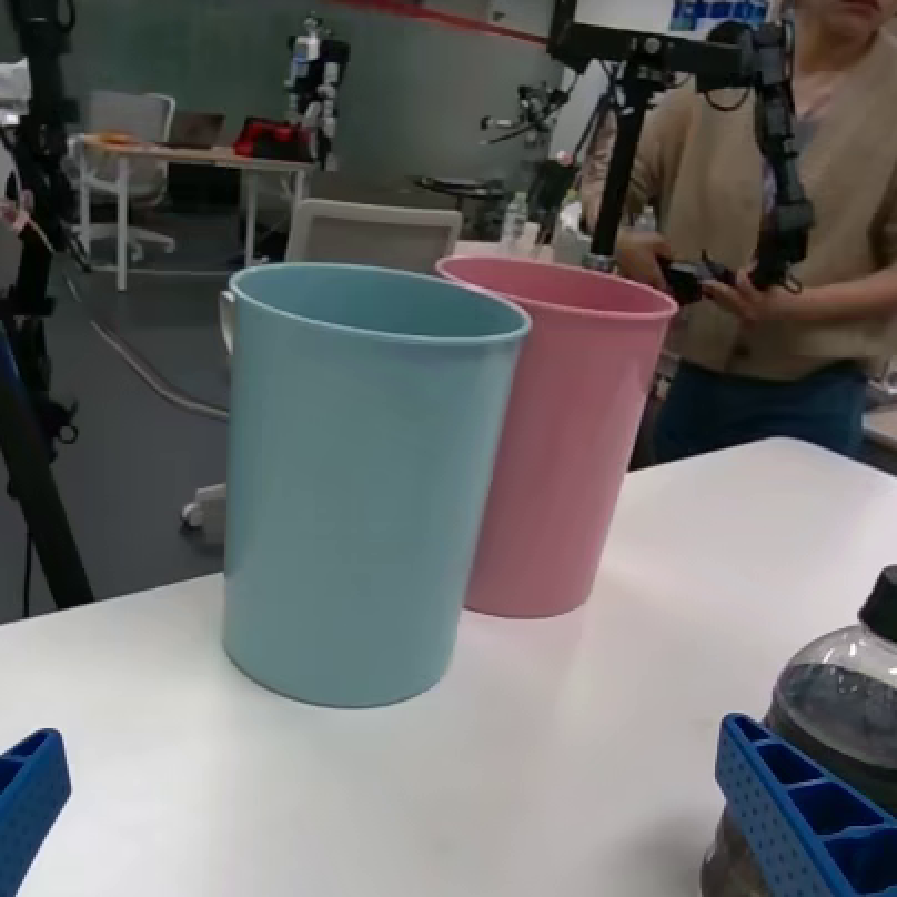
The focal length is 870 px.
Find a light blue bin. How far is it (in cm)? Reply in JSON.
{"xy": [365, 440], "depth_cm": 40.2}
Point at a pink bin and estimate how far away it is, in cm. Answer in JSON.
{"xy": [582, 380], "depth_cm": 51.2}
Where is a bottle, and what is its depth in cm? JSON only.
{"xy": [871, 707], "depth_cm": 33.0}
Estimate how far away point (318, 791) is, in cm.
41.9
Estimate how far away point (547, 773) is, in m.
0.455
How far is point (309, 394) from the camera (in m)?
0.394
